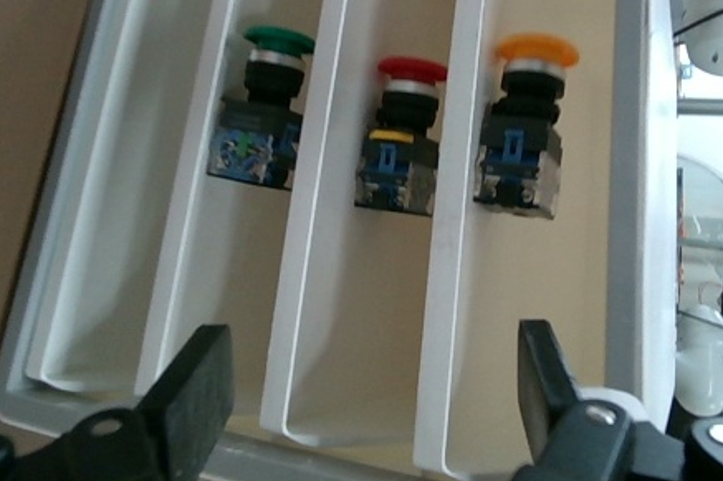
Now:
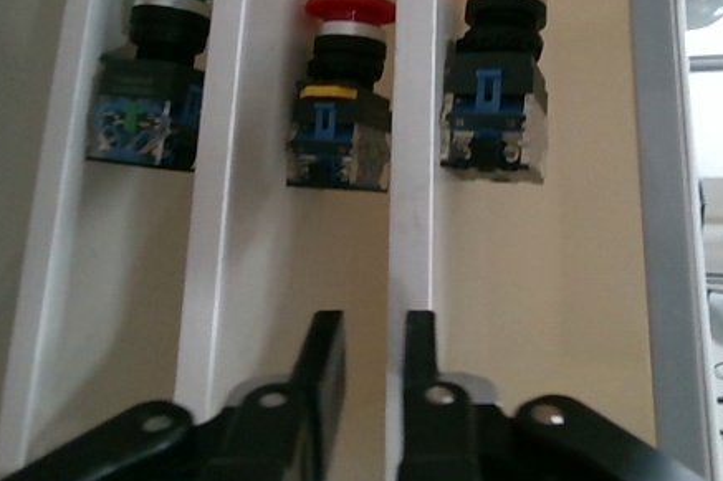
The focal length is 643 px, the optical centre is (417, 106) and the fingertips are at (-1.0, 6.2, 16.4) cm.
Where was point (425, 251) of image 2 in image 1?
[455, 265]
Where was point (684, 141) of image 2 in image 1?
[643, 197]
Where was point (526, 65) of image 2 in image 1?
[543, 128]
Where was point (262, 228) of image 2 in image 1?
[337, 237]
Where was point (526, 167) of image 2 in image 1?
[538, 207]
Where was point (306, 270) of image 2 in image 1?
[368, 272]
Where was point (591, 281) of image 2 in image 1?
[588, 299]
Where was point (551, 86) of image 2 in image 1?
[566, 143]
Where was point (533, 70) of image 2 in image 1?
[549, 132]
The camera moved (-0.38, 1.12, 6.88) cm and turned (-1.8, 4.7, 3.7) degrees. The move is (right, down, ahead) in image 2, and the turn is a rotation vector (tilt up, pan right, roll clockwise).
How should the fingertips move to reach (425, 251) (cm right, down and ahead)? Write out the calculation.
Same point in image 1: (455, 265)
Lens distortion: small
Corrected for the turn = (455, 265) rotated by (1.8, -4.7, -3.7) degrees = (412, 242)
Parallax in x = 412 − 425 = -13 px
Pixels from centre = 412 − 417 = -5 px
Depth = (focal length × move right − pixels from centre × move ahead) / parallax = (643 × (-0.38) − (-5) × 6.88) / (-13) = (-244.34 − (-34.4)) / (-13) = -209.94 / (-13) = 16.1 cm
Right of the camera = (x − centre x) × depth / focal length = (425 − 417) × 16.1 / 643 = 0.2 cm
Down from the camera = (y − centre y) × depth / focal length = (251 − 106) × 16.1 / 643 = 3.6 cm
Offset = (right, down, depth) − fingertips = (0.2, 3.6, 16.1) − (-1.0, 6.2, 16.4) = (1.2, -2.6, -0.3) cm
Is that point where the fingertips would close? no
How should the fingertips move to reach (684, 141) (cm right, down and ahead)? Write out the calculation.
Same point in image 1: (643, 197)
Lens distortion: small
Corrected for the turn = (643, 197) rotated by (1.8, -4.7, -3.7) degrees = (589, 162)
Parallax in x = 589 − 684 = -95 px
Pixels from centre = 589 − 417 = 172 px
Depth = (focal length × move right − pixels from centre × move ahead) / parallax = (643 × (-0.38) − 172 × 6.88) / (-95) = (-244.34 − 1183.36) / (-95) = -1427.7 / (-95) = 15.0 cm
Right of the camera = (x − centre x) × depth / focal length = (684 − 417) × 15.0 / 643 = 6.2 cm
Down from the camera = (y − centre y) × depth / focal length = (141 − 106) × 15.0 / 643 = 0.8 cm
Offset = (right, down, depth) − fingertips = (6.2, 0.8, 15.0) − (-1.0, 6.2, 16.4) = (7.2, -5.4, -1.4) cm
Is that point where the fingertips would close? no
